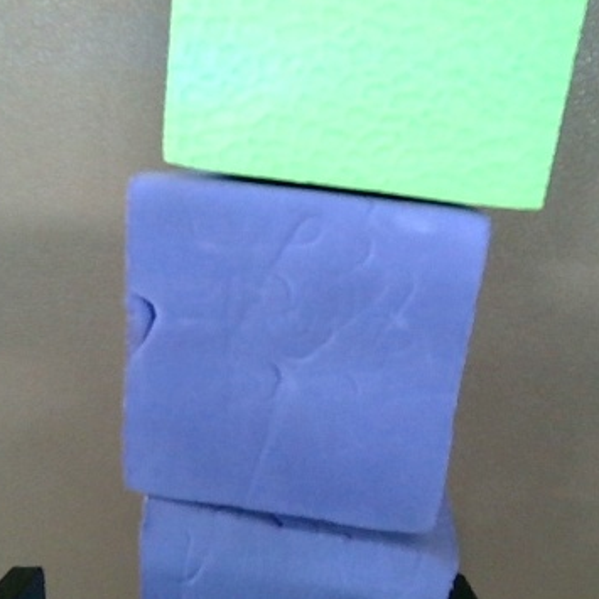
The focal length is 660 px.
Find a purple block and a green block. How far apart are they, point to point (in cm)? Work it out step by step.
Purple block: pixel (302, 316), depth: about 10.8 cm
Green block: pixel (404, 71), depth: about 9.8 cm
Gap across the image: about 3.9 cm
Depth gap = 10.8 - 9.8 = 1.0 cm
Distance = sqrt(gap across the image^2 + depth gap^2) = sqrt(3.9^2 + 1.0^2) = 4.0 cm
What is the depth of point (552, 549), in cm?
18.2
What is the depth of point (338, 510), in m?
0.117
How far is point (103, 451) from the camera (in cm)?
18.6
